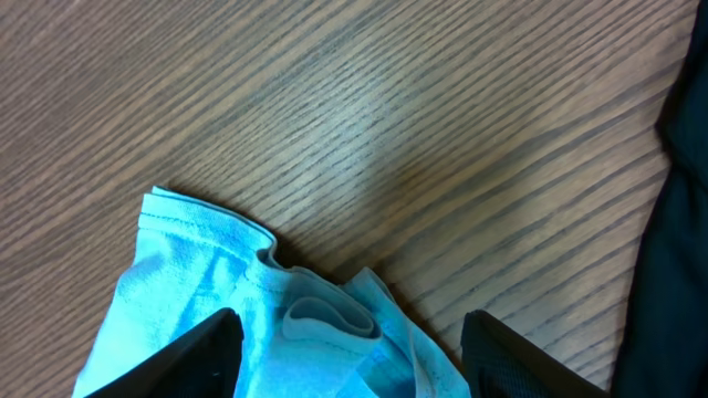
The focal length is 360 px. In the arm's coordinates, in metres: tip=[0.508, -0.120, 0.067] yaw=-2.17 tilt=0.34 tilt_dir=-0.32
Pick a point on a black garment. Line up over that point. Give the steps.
Black garment: at (662, 360)
Where the gripper would land: (366, 257)
Gap right in the picture ≈ 0.126 m
Gap up in the picture ≈ -0.039 m
Picture right, in the arm's axes = (cos(yaw), sin(yaw)) = (cos(-2.17), sin(-2.17)) = (-0.564, -0.826)
Picture up, in the arm's axes = (-sin(yaw), cos(yaw)) = (0.826, -0.564)
Move = gap right * picture right + gap up * picture up = 0.126 * (-0.564, -0.826) + (-0.039) * (0.826, -0.564) = (-0.103, -0.082) m
New position = tip + move = (0.508, -0.120) + (-0.103, -0.082) = (0.405, -0.202) m
Length of the move = sqrt((-0.103)^2 + (-0.082)^2) = 0.132 m
Lined up to begin with (within 0.02 m)? 0.132 >= 0.02, so no
